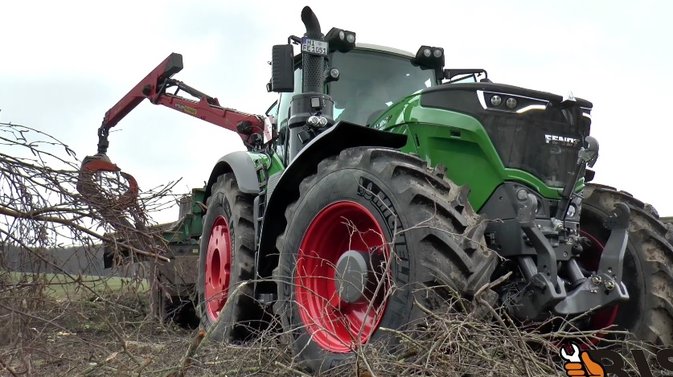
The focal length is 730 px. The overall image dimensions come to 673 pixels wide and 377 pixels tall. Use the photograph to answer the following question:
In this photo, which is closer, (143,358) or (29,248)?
(29,248)

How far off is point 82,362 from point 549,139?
2832 millimetres

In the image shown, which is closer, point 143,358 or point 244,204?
point 143,358

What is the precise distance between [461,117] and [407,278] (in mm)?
1127

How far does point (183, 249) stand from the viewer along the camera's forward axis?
7617 millimetres

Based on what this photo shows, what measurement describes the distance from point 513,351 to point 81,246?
6.15ft

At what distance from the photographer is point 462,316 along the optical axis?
3.29 metres

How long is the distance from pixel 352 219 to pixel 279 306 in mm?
751

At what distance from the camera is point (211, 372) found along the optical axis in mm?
3723

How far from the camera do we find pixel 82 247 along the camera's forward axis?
3090 mm

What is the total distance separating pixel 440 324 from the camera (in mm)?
3117

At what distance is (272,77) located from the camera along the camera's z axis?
487 cm

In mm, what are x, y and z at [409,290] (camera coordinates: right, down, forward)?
(353, 492, 3527)

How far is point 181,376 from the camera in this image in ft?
11.2

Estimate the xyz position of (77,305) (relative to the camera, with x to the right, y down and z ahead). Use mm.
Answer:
(-1094, 496, 3084)

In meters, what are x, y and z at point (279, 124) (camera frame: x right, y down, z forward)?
(-0.48, -0.54, 6.12)

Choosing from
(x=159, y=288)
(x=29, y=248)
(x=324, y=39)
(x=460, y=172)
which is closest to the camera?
(x=29, y=248)

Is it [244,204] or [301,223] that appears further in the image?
[244,204]

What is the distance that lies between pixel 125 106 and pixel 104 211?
22.2ft

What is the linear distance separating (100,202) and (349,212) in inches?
59.7

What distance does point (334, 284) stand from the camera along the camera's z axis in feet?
13.5

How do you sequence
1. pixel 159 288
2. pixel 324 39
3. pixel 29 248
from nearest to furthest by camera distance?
pixel 29 248 → pixel 159 288 → pixel 324 39

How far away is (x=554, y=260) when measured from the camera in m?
3.72
